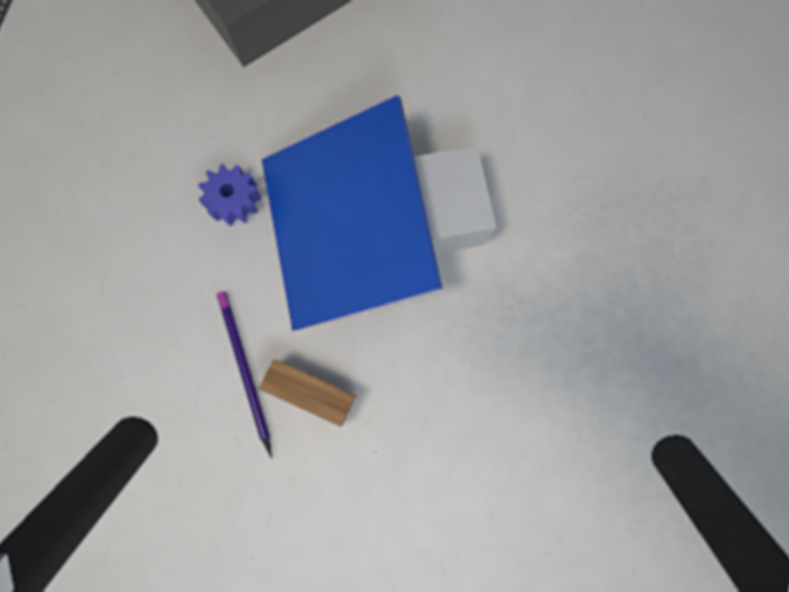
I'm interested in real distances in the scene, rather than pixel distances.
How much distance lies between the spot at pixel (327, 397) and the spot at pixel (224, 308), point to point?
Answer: 11.8 centimetres.
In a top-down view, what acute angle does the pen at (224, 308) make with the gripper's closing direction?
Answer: 69°.
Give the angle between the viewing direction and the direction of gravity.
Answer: 9°.
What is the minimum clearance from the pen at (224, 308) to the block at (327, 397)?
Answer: 0.7 centimetres.
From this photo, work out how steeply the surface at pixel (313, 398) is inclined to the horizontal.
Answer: 0°.
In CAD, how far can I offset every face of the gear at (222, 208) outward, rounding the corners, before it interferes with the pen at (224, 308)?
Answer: 5.7 centimetres.
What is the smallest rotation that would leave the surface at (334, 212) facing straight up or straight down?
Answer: 33°.
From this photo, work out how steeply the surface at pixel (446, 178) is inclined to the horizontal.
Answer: 0°.
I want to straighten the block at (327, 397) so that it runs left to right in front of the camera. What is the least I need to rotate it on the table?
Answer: 25°.
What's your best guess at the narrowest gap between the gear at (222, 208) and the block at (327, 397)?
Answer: 12.3 centimetres.
